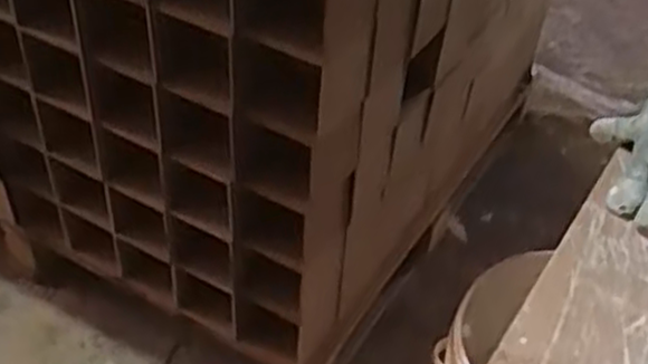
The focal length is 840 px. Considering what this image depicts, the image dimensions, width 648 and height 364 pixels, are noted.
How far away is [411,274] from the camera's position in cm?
156.4

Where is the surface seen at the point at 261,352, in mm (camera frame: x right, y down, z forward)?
(-94, 259, 1278)

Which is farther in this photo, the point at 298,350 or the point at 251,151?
the point at 298,350

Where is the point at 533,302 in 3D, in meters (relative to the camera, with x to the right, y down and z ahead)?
(0.158, 0.091, 0.628)

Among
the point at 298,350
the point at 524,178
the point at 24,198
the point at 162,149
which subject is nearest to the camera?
the point at 162,149

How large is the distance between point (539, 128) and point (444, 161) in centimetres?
51.5

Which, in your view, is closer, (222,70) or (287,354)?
(222,70)

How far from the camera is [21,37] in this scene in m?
1.128

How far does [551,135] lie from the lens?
189.2 cm

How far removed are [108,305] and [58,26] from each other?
0.552 m

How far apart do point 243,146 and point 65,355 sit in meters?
0.610

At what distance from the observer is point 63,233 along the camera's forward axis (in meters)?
1.390

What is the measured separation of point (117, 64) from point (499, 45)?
2.330ft

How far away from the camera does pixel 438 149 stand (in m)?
1.418

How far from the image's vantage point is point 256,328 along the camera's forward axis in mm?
1244

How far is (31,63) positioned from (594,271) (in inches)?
32.51

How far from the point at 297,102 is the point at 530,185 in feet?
3.347

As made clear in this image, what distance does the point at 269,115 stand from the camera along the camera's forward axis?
96.1 cm

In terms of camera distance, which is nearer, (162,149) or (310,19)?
(310,19)

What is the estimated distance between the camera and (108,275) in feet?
4.600

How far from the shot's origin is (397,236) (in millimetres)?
1398

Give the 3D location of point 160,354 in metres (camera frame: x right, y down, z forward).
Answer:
(-0.278, 0.293, 1.437)

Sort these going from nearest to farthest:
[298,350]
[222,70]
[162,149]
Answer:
[222,70]
[162,149]
[298,350]
